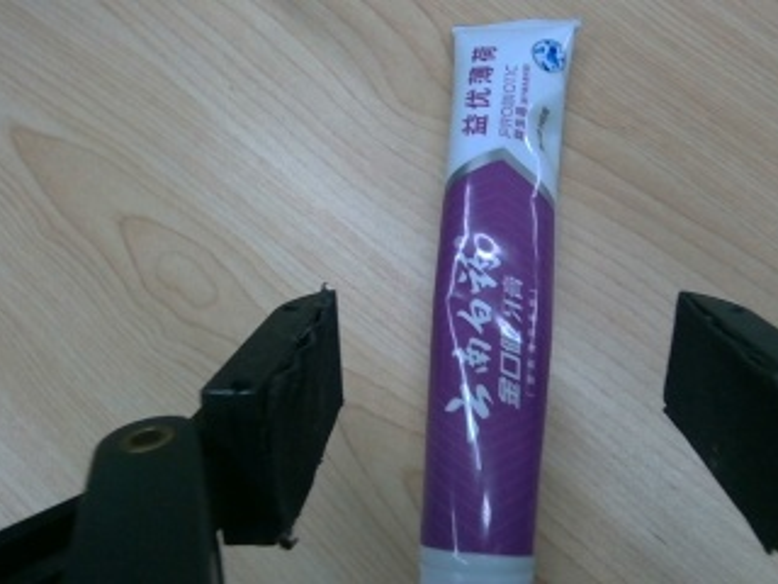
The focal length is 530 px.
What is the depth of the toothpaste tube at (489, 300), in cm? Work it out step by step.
Physical span: about 3.4 cm
Edge pixels: (433, 296), (552, 305)
Span in the image = sqrt((552 - 433)^2 + (305 - 296)^2) = 119 px
Depth = focal length * physical span / span in the image = 530 * 3.4 / 119 = 15.1 cm
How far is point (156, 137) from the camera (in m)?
0.185
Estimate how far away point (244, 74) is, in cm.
19.3
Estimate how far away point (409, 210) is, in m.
0.178
